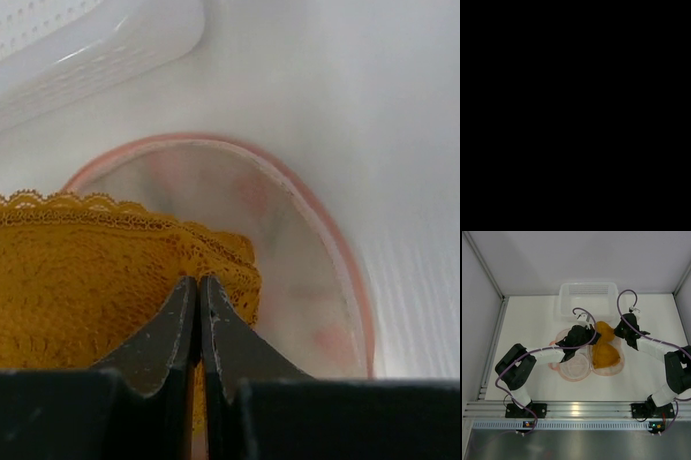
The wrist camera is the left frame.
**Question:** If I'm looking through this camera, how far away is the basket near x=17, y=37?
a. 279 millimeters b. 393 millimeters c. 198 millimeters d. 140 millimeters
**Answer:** a

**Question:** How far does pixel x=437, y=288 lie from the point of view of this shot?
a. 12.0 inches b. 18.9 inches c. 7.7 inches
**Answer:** c

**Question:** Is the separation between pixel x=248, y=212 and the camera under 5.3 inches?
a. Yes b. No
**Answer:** b

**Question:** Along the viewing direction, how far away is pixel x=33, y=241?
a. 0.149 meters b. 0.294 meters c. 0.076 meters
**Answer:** a

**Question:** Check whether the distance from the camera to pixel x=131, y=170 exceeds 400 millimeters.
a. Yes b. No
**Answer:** b

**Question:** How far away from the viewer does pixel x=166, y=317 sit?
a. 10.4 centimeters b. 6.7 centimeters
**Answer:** a

